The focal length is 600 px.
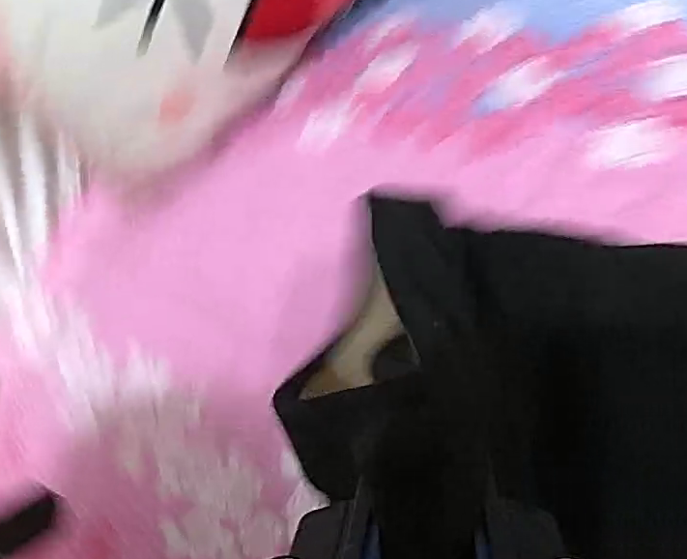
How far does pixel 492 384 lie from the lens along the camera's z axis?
177mm

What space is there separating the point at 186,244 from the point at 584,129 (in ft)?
0.840

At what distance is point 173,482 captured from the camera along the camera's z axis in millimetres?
268

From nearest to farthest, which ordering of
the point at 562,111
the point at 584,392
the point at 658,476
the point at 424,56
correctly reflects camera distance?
the point at 658,476
the point at 584,392
the point at 562,111
the point at 424,56

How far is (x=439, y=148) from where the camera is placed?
314 mm

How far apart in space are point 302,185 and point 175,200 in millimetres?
132

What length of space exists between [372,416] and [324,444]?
0.071 feet

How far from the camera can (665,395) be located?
146 millimetres

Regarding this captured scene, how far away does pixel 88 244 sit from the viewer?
1.603 feet

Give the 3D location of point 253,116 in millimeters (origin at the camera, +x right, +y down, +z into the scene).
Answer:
(-72, -127, 450)

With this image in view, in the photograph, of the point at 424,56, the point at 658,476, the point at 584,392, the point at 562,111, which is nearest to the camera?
the point at 658,476

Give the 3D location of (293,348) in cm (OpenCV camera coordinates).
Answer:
(-2.4, 3.2, 27.9)

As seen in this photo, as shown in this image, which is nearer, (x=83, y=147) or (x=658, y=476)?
(x=658, y=476)

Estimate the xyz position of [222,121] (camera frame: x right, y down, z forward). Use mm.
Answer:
(-92, -117, 427)

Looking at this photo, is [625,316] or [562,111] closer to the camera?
[625,316]

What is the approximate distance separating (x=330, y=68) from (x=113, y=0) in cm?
17.1

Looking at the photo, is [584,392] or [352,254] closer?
[584,392]

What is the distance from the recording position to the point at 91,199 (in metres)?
0.542

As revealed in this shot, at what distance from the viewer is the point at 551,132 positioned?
0.911 ft

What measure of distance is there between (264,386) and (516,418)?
0.452 feet

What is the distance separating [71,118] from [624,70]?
36.8 centimetres

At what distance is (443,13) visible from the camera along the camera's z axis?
1.309ft

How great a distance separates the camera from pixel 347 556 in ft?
0.276
